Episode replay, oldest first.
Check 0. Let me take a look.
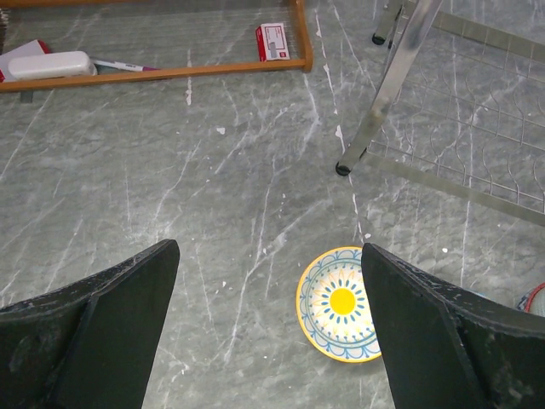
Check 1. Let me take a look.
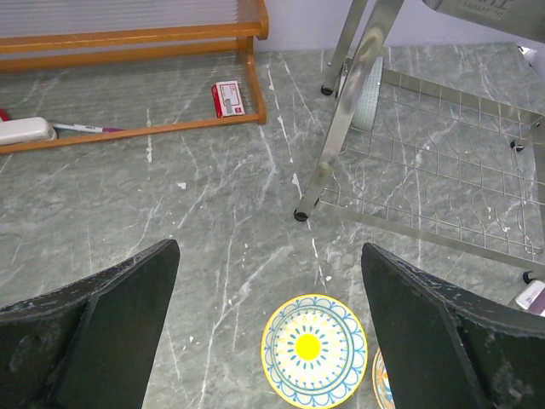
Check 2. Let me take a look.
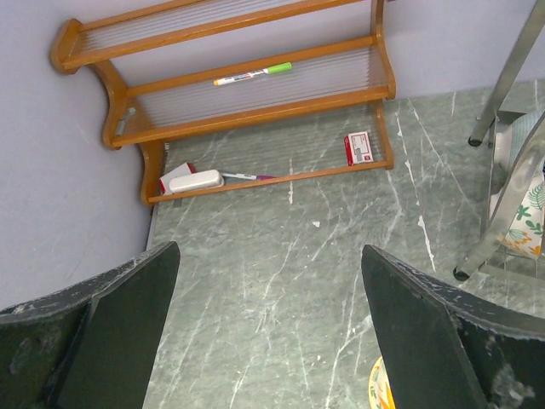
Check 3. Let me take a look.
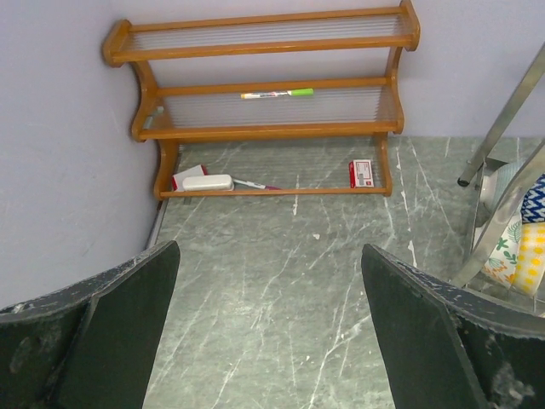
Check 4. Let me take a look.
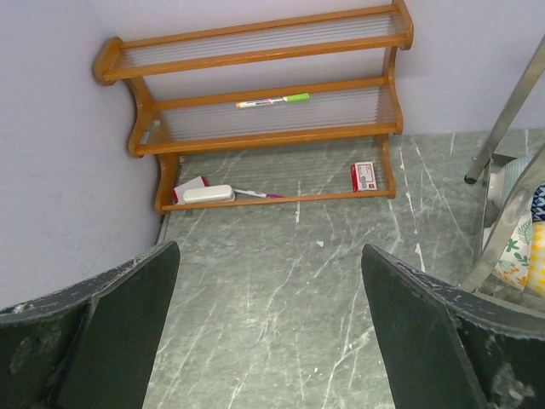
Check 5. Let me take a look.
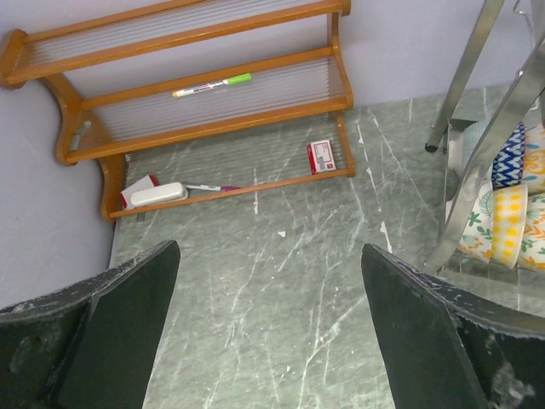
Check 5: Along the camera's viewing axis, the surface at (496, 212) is 43.7 cm out.
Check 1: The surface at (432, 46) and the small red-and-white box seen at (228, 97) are 48.5 cm apart.
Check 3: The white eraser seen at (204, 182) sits 70.3 cm from the camera.
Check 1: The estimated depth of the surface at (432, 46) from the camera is 72.3 cm.
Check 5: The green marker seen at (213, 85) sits 58.9 cm from the camera.
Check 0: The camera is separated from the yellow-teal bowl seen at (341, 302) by 40.9 cm.
